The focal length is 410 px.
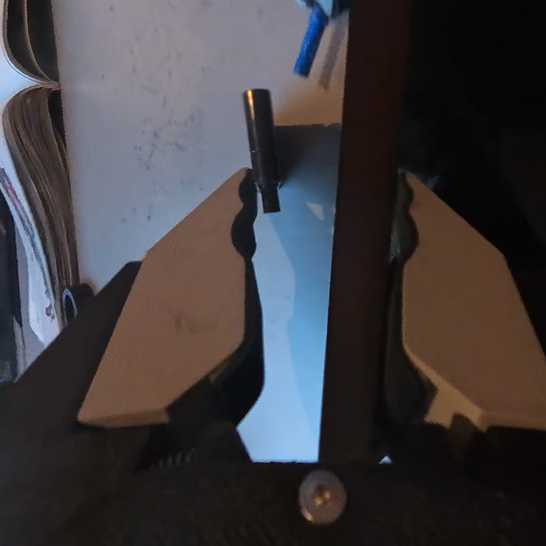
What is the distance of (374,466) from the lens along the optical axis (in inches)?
2.21

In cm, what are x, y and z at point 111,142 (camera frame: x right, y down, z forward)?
(-10.1, -8.8, 26.8)

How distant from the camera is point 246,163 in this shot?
0.160m

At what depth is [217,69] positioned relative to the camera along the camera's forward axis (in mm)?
162

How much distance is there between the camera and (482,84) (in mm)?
160

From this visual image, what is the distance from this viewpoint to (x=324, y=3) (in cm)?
9.6

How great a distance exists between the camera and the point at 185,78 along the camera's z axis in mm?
183

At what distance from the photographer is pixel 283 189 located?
145mm

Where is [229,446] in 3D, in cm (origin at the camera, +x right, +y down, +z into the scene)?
(-0.5, 2.4, 6.4)

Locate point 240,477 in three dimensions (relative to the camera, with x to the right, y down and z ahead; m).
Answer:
(-0.003, 0.025, 0.057)

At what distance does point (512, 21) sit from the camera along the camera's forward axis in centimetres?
14.2

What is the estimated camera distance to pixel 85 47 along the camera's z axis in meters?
0.277
